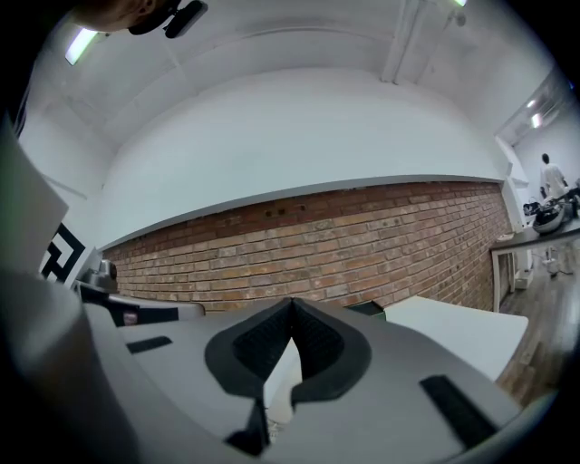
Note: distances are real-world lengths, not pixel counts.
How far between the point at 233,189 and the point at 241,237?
0.264 meters

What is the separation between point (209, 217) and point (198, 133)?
73.7 centimetres

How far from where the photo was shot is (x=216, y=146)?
2.506 feet

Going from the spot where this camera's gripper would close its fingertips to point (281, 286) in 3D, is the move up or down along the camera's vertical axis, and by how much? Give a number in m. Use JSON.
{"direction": "down", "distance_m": 0.229}

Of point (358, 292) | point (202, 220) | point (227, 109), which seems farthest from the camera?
point (227, 109)

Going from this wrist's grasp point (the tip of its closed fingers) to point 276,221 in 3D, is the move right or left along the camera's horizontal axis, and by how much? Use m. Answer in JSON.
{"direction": "left", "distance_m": 0.076}

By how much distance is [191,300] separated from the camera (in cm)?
66.9

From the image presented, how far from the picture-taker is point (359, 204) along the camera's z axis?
738 millimetres

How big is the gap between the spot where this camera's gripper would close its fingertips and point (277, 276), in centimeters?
60.1

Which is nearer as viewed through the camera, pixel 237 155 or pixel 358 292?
pixel 358 292

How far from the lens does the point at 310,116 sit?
0.766m

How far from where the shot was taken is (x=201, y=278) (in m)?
0.697

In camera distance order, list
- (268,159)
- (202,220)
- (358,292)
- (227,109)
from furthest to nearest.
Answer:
(227,109)
(202,220)
(268,159)
(358,292)

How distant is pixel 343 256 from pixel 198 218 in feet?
2.981

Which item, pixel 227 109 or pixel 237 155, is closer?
pixel 237 155

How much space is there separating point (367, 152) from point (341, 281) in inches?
28.51

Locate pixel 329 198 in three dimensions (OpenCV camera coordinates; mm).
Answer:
(214, -183, 756)

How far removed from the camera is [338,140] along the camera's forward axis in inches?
27.35

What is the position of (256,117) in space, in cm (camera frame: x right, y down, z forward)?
(-26.0, -82.2, 80.7)

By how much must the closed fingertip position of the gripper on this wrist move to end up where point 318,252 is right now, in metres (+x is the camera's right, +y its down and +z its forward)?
(0.143, 0.057, 0.585)

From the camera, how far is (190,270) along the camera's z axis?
2.339 ft

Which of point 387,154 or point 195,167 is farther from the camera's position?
point 195,167

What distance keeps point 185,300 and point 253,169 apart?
0.883m

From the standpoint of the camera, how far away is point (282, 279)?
2.200 feet

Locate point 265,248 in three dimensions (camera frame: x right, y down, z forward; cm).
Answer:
(-14.3, 9.4, 71.5)

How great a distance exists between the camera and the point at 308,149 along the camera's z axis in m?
0.689

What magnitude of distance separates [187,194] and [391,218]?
3.991ft
